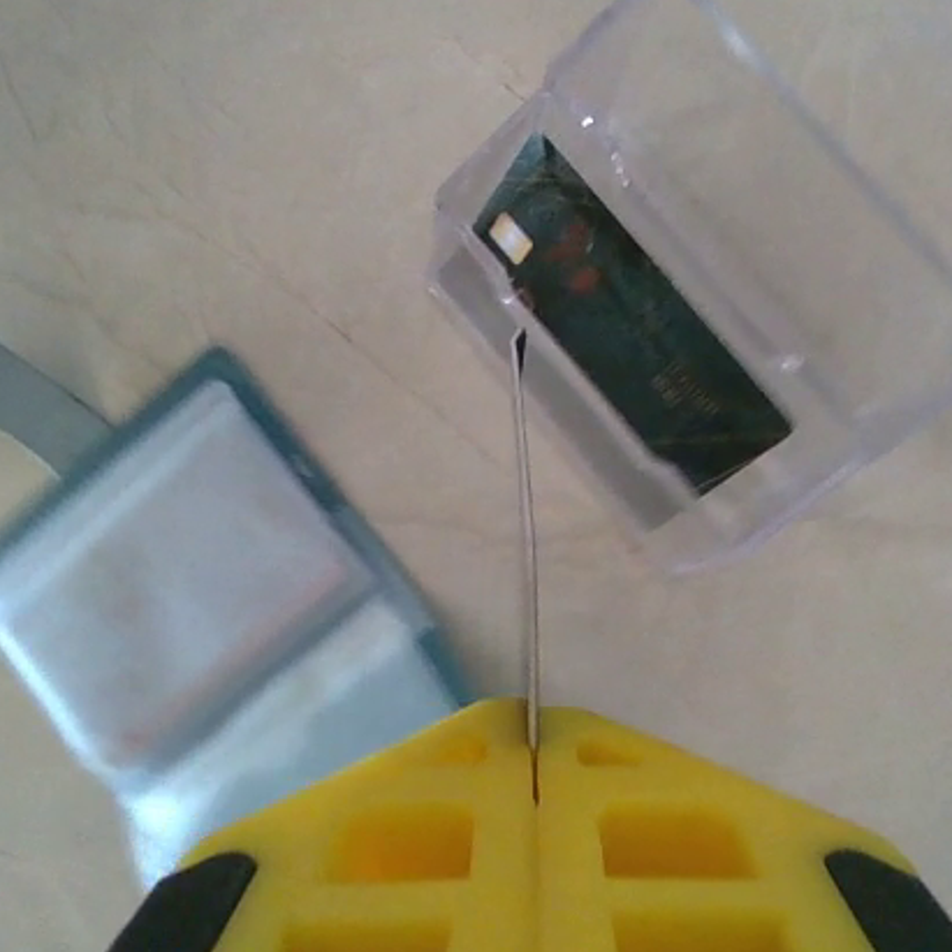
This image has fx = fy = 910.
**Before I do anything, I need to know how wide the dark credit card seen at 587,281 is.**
approximately 2.8 centimetres

